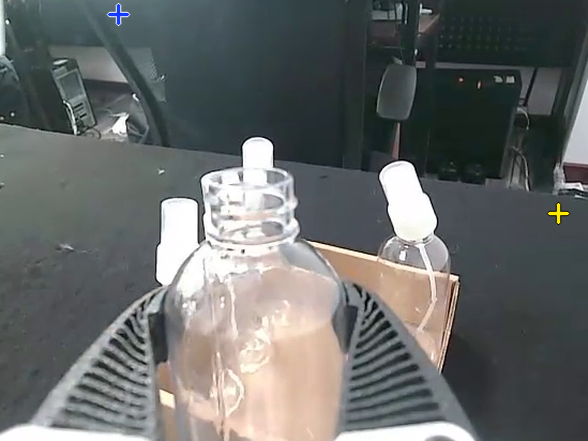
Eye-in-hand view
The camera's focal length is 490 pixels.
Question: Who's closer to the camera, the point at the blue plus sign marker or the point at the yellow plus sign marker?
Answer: Between the point at the yellow plus sign marker and the point at the blue plus sign marker, the nearer to the camera turns out to be the point at the yellow plus sign marker.

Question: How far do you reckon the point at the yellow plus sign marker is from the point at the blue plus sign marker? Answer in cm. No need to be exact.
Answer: A straight line from the point at the yellow plus sign marker to the point at the blue plus sign marker would be 66 centimetres long.

